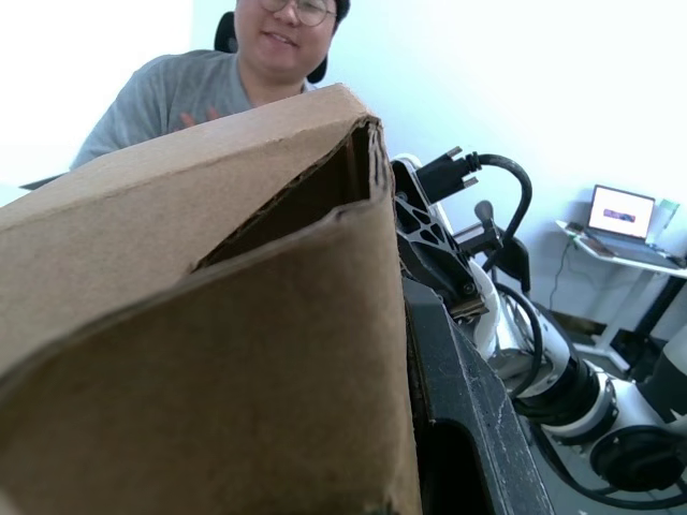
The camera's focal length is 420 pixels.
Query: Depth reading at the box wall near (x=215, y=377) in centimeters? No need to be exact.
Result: 6cm
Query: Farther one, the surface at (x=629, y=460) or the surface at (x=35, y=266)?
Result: the surface at (x=629, y=460)
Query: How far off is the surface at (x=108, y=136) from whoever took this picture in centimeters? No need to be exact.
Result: 79cm
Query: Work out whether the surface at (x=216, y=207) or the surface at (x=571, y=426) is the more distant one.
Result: the surface at (x=571, y=426)
